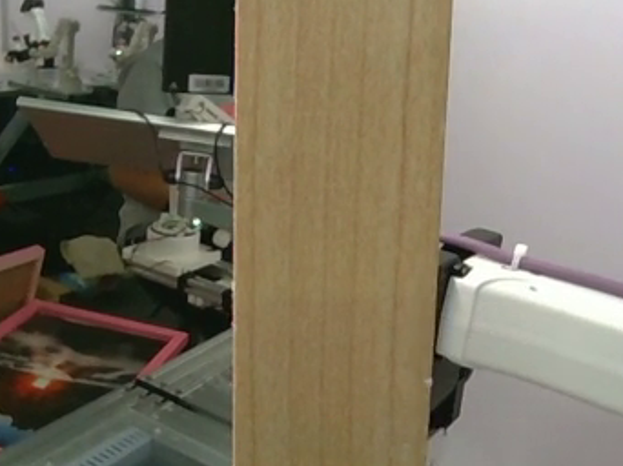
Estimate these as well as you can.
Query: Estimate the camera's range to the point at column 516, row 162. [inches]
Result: 27.6 inches
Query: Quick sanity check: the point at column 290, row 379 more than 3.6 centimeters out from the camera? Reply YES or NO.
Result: YES
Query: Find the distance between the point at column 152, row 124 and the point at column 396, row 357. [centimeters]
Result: 90.5 centimeters
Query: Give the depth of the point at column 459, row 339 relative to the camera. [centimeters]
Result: 38.8 centimeters
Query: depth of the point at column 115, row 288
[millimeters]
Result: 1526 millimeters
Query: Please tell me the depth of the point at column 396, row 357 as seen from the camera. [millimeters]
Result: 78 millimeters
